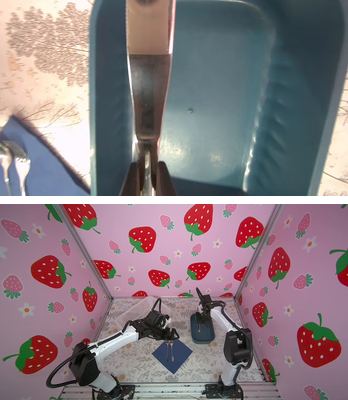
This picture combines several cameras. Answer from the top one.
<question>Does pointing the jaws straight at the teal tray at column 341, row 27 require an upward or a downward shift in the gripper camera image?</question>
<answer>Up</answer>
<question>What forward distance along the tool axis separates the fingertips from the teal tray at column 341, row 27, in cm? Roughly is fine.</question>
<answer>4 cm</answer>
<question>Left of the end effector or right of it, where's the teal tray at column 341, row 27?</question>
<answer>Right</answer>
